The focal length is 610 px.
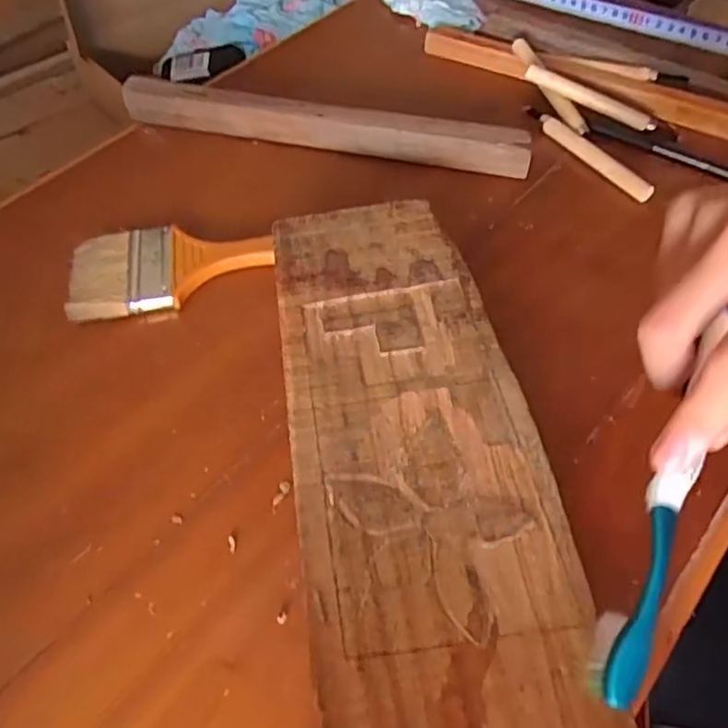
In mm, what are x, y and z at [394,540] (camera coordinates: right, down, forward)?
(13, 74, 258)

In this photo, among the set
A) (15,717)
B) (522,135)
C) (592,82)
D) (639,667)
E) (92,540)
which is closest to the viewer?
(639,667)

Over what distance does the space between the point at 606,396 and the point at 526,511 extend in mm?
108

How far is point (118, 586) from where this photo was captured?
11.49 inches

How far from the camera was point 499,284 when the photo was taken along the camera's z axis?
39.4 centimetres

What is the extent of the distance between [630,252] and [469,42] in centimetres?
26.0

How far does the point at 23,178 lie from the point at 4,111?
14.5 centimetres

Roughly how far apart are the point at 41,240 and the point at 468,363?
31.0 cm

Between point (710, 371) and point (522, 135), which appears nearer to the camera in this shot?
point (710, 371)

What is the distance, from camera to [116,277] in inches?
15.51

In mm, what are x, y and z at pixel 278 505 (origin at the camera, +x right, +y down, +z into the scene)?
(-43, 71, 310)

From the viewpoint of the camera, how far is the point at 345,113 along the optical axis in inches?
17.93

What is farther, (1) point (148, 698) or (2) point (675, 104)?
(2) point (675, 104)

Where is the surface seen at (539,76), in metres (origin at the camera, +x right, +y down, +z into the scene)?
(0.133, -0.218, 0.465)

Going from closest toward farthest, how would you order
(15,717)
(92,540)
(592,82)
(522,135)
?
(15,717), (92,540), (522,135), (592,82)

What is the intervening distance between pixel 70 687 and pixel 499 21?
22.52 inches

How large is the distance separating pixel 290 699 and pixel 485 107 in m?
0.455

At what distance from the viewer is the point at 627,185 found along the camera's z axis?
1.411 ft

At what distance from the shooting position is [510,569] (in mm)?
249

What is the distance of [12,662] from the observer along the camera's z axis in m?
0.273

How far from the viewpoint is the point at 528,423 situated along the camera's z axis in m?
0.286

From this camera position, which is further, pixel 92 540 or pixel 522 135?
pixel 522 135

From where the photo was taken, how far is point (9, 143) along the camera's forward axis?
72.7 centimetres
